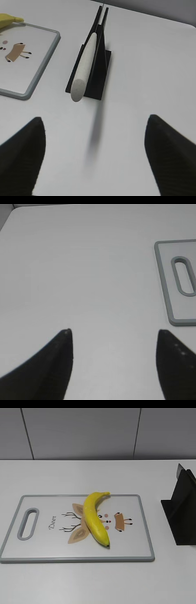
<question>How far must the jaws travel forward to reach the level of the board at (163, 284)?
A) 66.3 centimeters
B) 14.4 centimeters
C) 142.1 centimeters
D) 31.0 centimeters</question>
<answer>D</answer>
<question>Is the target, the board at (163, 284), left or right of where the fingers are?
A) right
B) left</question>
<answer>A</answer>
